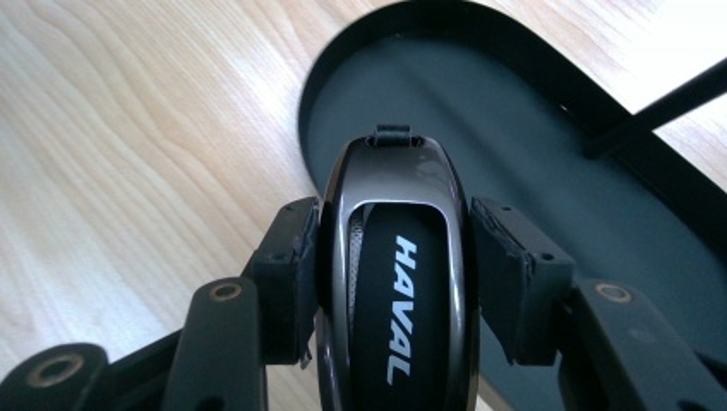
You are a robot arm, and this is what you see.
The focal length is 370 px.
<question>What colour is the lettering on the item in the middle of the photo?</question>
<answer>White</answer>
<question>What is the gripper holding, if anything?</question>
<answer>The gripper is holding a dark, glossy key fob with HAVAL written on it.</answer>
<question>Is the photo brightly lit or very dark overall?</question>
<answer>Brightly lit</answer>
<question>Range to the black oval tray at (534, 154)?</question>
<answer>The depth is 22 centimeters.</answer>
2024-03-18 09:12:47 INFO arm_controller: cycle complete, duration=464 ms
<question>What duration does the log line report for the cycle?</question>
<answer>464 ms</answer>
